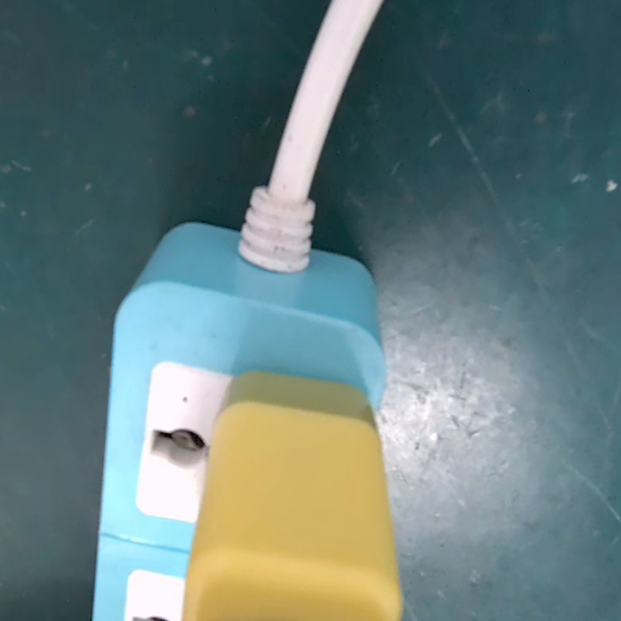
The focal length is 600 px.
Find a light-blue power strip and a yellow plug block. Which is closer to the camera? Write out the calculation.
Light-blue power strip: pixel (216, 318), depth ≈ 9.8 cm
Yellow plug block: pixel (294, 557), depth ≈ 7.4 cm
Depths: 7.4 < 9.8
Closer to the camera: yellow plug block
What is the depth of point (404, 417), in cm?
14.7
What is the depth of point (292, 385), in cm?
9.9
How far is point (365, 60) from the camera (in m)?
0.114
